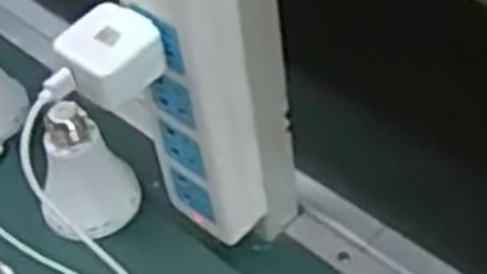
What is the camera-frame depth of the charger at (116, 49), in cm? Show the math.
Opposite edges: (76, 90), (157, 27)
Actual size parallel to the image plane: about 4.9 cm
Size in the image = sqrt((157 - 76)^2 + (90 - 27)^2) = 103 px
Focal length: about 990 px
Distance from the camera = focal length * actual size / size in the image = 990 * 4.9 / 103 = 47.1 cm
